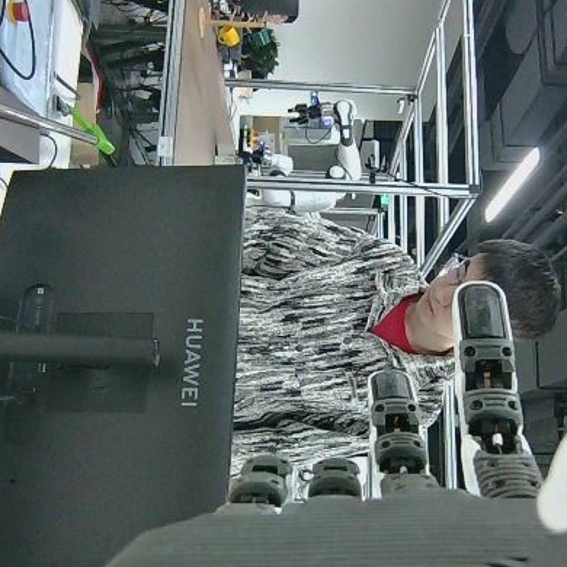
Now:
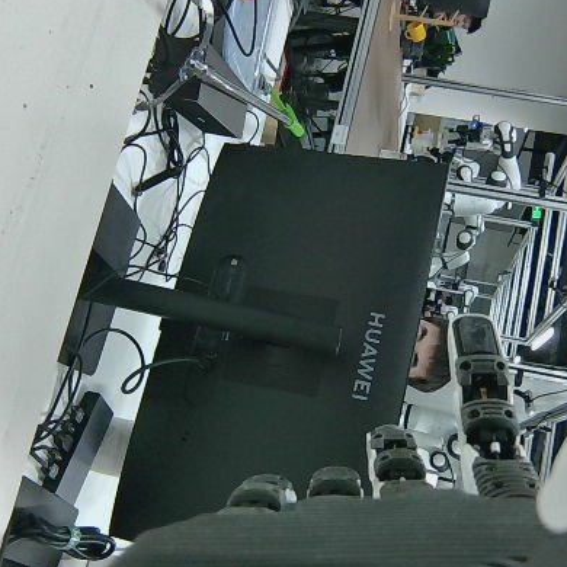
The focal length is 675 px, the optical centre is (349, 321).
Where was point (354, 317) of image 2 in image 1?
[172, 327]
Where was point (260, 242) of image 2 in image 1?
[65, 266]
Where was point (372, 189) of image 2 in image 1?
[173, 198]
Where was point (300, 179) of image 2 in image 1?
[98, 198]
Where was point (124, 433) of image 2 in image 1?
out of view
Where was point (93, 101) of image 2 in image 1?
out of view
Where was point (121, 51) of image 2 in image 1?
out of view
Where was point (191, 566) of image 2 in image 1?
on the gripper
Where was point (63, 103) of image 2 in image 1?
out of view
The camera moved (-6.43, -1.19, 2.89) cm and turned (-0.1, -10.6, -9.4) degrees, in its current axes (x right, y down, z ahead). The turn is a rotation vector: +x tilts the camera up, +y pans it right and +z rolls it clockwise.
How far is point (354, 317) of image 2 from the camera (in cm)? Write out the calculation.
Same point in image 1: (172, 327)
Lens distortion: small
Corrected for the turn = (172, 327) rotated by (0.1, 10.6, 9.4) degrees = (302, 308)
Disparity in x = 302 - 354 = -52 px
Pixels from centre = 302 - 349 = -47 px
Depth = (focal length * move right - pixels from centre * move ahead) / disparity = (675 * (-6.43) - (-47) * 2.89) / (-52) = (-4340.25 - (-135.83)) / (-52) = -4204.42 / (-52) = 80.9 cm
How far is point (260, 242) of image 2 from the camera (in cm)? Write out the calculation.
Same point in image 1: (65, 266)
Lens distortion: small
Corrected for the turn = (65, 266) rotated by (0.1, 10.6, 9.4) degrees = (214, 235)
Disparity in x = 214 - 260 = -46 px
Pixels from centre = 214 - 349 = -135 px
Depth = (focal length * move right - pixels from centre * move ahead) / disparity = (675 * (-6.43) - (-135) * 2.89) / (-46) = (-4340.25 - (-390.15)) / (-46) = -3950.1 / (-46) = 85.9 cm
